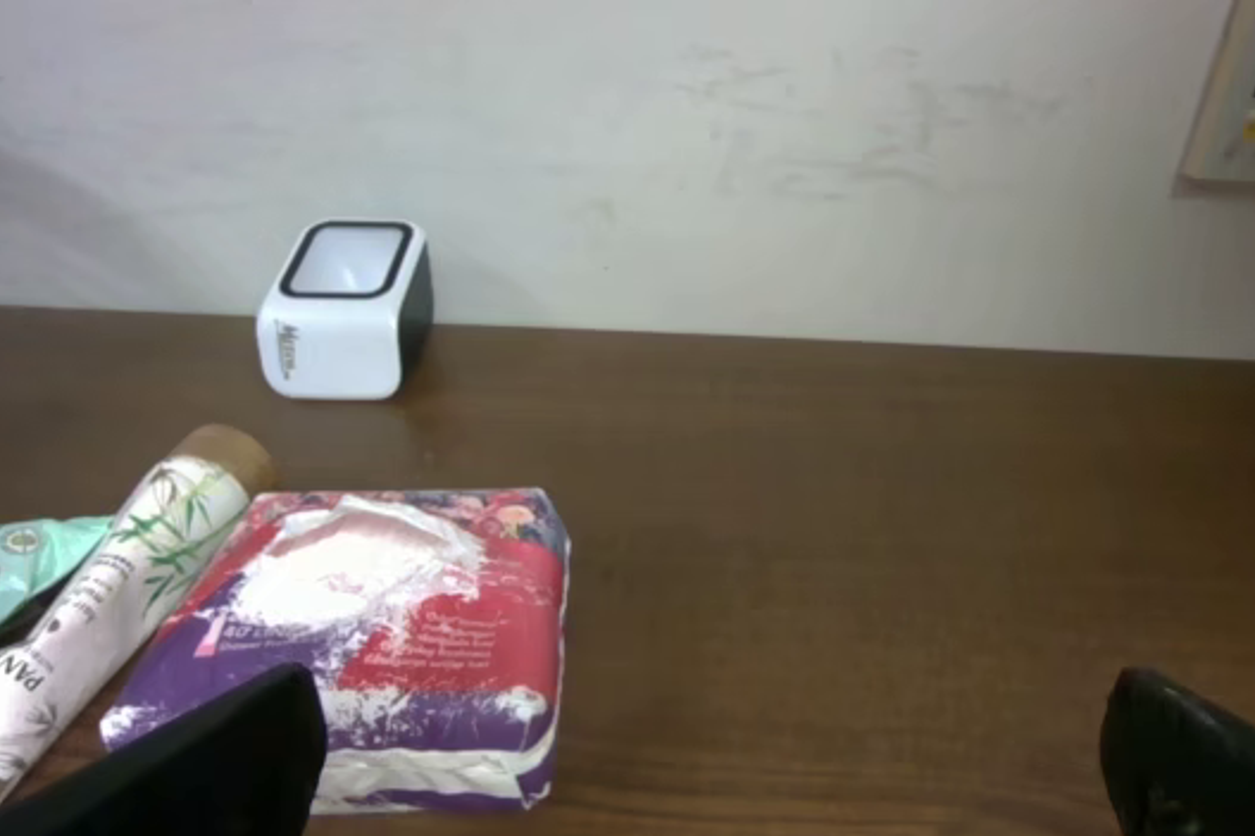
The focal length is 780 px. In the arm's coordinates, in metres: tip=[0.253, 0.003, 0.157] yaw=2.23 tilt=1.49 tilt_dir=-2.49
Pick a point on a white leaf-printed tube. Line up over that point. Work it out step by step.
White leaf-printed tube: pixel (20, 691)
Spot straight below the gripper: below the picture
Offset right in the picture ≈ -0.225 m
Offset up in the picture ≈ 0.114 m
Picture right, in the arm's axes = (cos(yaw), sin(yaw)) = (cos(2.23), sin(2.23)) = (-0.612, 0.790)
Picture up, in the arm's axes = (-sin(yaw), cos(yaw)) = (-0.790, -0.612)
Move = offset right · picture right + offset up · picture up = -0.225 · (-0.612, 0.790) + 0.114 · (-0.790, -0.612) = (0.048, -0.248) m
New position = tip + move = (0.253, 0.003) + (0.048, -0.248) = (0.301, -0.245) m
Length of the move = √(0.048² + (-0.248)²) = 0.253 m
Lined up before moving (within 0.02 m)? 0.253 ≥ 0.02, so no
